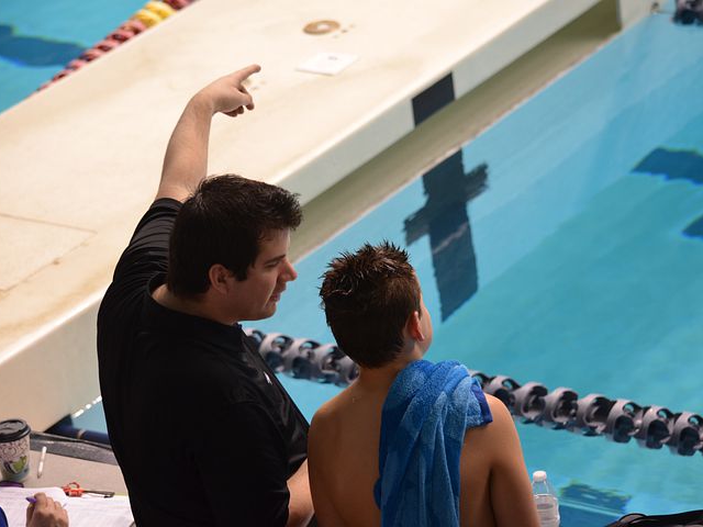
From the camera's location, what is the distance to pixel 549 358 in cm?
783

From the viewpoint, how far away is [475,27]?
924 cm

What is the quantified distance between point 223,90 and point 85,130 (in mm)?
3735

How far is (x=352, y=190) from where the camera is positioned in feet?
27.9

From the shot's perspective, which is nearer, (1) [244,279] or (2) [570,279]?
(1) [244,279]

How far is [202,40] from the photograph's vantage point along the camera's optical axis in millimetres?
9706

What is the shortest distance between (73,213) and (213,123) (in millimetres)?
1031

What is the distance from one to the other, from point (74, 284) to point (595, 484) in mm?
1566

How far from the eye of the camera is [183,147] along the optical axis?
4.69m

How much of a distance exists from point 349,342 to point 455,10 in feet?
20.7

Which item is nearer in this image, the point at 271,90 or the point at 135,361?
the point at 135,361

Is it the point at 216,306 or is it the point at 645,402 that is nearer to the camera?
the point at 216,306

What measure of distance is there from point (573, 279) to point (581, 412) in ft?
7.47

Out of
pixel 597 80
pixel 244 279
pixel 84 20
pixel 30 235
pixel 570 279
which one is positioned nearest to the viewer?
pixel 244 279

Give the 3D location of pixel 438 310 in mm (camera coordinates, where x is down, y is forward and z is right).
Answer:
(160, 8147, 300)

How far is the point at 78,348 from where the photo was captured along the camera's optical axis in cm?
636

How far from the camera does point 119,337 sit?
12.5 feet

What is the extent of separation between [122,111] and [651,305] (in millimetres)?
2074

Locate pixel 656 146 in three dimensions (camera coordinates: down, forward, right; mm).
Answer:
(-481, 9759, 1254)

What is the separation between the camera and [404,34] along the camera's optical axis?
30.5ft

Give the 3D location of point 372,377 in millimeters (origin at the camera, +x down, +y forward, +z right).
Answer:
(169, 3533, 32)

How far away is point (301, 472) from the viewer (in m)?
4.02

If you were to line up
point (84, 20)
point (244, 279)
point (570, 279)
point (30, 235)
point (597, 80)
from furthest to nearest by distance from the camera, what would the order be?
1. point (84, 20)
2. point (597, 80)
3. point (570, 279)
4. point (30, 235)
5. point (244, 279)
